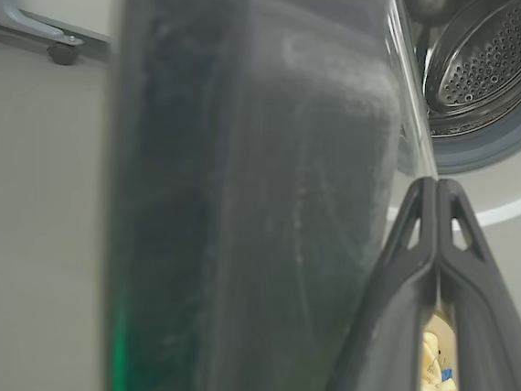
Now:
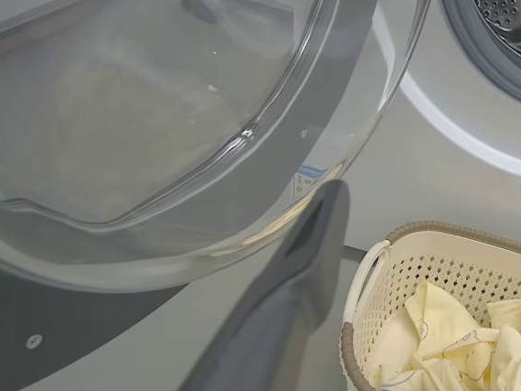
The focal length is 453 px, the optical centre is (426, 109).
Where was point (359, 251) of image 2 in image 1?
hidden
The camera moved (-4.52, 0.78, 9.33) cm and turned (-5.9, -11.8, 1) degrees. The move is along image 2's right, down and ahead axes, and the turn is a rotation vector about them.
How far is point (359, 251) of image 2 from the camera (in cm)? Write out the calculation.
Same point in image 1: hidden, so can't triangulate
Depth ≈ 58.9 cm
